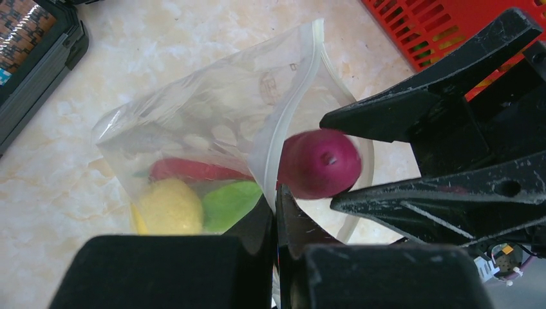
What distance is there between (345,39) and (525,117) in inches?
13.05

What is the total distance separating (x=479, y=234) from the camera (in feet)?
0.476

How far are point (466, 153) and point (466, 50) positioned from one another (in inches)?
2.37

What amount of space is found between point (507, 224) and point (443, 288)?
0.141 m

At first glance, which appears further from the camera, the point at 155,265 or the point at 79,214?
the point at 79,214

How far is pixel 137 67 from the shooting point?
33.9 cm

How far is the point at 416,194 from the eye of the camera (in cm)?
13.8

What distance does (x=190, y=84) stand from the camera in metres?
0.344

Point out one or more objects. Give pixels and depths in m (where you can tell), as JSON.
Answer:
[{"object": "zip-top bag", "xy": [213, 109], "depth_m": 0.328}, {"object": "zipper", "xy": [299, 91]}]

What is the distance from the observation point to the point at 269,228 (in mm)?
90

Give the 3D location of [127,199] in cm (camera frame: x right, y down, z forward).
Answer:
(-17.5, 5.2, 32.4)

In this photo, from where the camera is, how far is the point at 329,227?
1.299ft

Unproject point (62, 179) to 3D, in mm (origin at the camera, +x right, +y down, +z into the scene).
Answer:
(-240, 28, 307)

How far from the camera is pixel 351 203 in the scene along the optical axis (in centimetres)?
15.1

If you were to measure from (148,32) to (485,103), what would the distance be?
361 mm

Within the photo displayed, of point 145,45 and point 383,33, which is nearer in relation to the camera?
point 145,45

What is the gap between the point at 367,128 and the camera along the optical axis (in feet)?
0.627

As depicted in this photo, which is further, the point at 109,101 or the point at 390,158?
the point at 390,158
